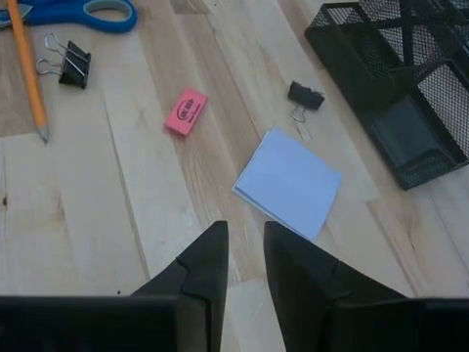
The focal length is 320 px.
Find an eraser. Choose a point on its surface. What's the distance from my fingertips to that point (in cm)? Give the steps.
Where the fingertips would meet: pixel (247, 231), depth ≈ 10.9 cm
Eraser: pixel (182, 118), depth ≈ 26.1 cm
Forward = object depth - fingertip depth = 26.1 - 10.9 = 15.2 cm
Right of the fingertips ≈ -3.8 cm
Down from the fingertips ≈ -6.6 cm
Straight-line distance = √(forward² + right² + down²) = √(15.2² + (-3.8)² + (-6.6)²) = 17.0 cm
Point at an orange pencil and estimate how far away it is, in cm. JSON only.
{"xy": [36, 102], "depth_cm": 23.6}
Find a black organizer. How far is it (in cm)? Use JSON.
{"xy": [386, 42], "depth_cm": 33.2}
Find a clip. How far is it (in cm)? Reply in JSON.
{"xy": [75, 64], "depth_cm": 25.0}
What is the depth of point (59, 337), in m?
0.037
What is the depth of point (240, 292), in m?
0.224
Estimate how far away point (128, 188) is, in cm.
23.2
